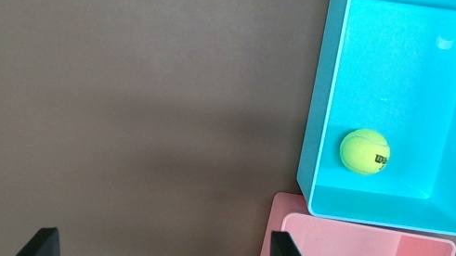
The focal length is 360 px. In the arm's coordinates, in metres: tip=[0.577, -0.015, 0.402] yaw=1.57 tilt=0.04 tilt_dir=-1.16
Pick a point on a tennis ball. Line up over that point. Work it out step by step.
Tennis ball: at (363, 148)
Spot straight below the gripper: (190, 113)
Gap right in the picture ~ 0.247 m
Gap up in the picture ~ -0.044 m
Picture right, in the arm's axes = (cos(yaw), sin(yaw)) = (cos(1.57), sin(1.57)) = (0.001, 1.000)
Picture up, in the arm's axes = (-sin(yaw), cos(yaw)) = (-1.000, 0.001)
Move = gap right * picture right + gap up * picture up = 0.247 * (0.001, 1.000) + (-0.044) * (-1.000, 0.001) = (0.044, 0.247) m
New position = tip + move = (0.577, -0.015) + (0.044, 0.247) = (0.621, 0.232) m
Length of the move = sqrt(0.044**2 + 0.247**2) = 0.251 m
Lined up before moving (within 0.02 m)? 0.251 >= 0.02, so no
